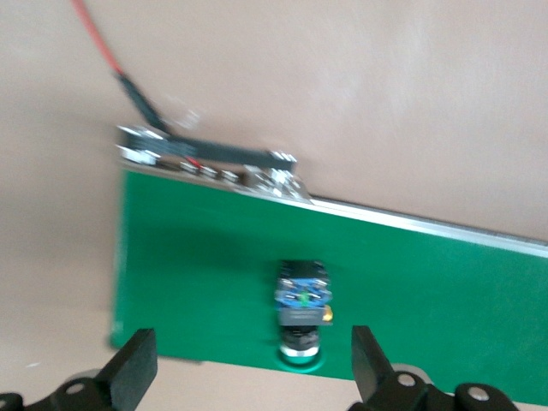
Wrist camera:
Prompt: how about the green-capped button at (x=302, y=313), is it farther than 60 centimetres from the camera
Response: no

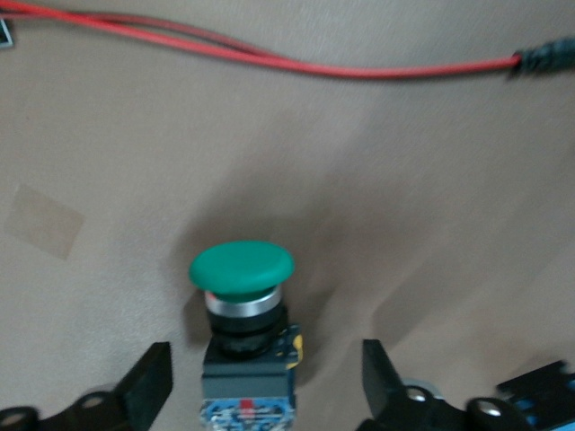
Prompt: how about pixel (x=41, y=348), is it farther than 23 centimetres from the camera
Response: no

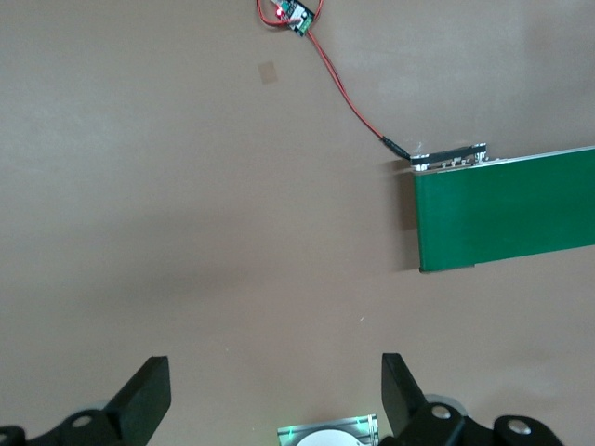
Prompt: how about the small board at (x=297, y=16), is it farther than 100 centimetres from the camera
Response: no

